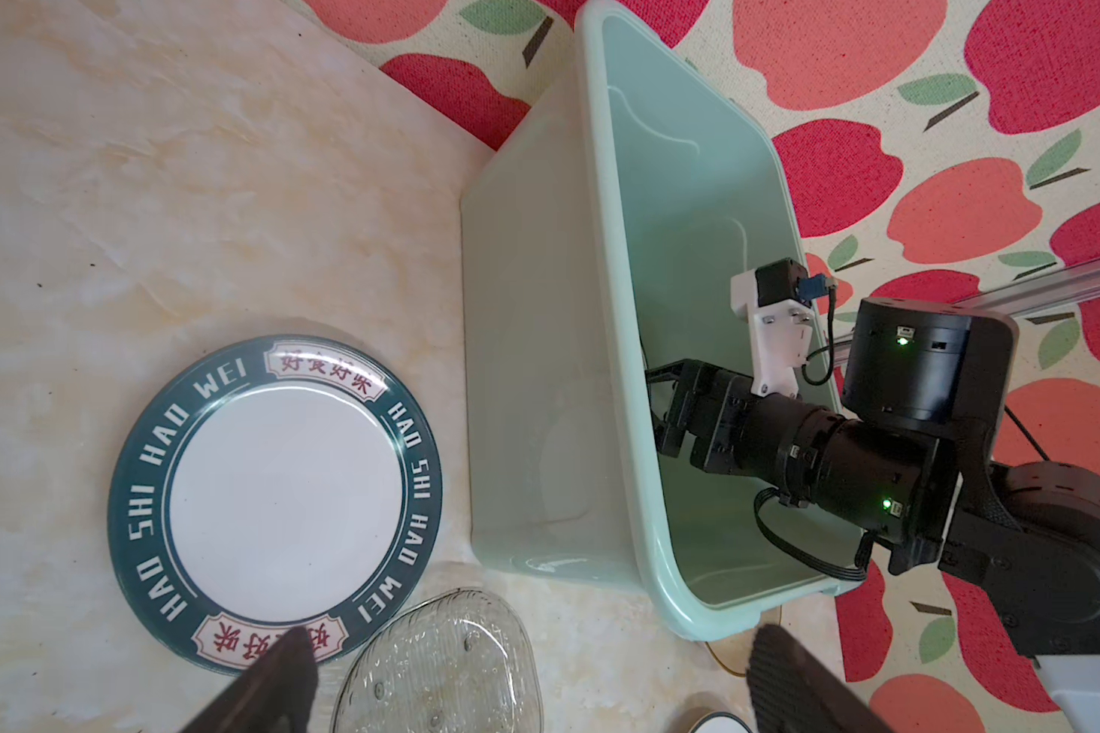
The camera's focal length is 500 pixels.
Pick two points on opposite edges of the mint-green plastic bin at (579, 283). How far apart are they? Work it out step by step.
Actual size ≈ 32.4 cm
Opposite edges: (586, 4), (666, 622)
Size in the image = √((666 - 586)² + (622 - 4)²) = 623 px
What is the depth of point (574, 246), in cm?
30.2
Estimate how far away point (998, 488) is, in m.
0.264
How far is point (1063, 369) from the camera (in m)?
0.645
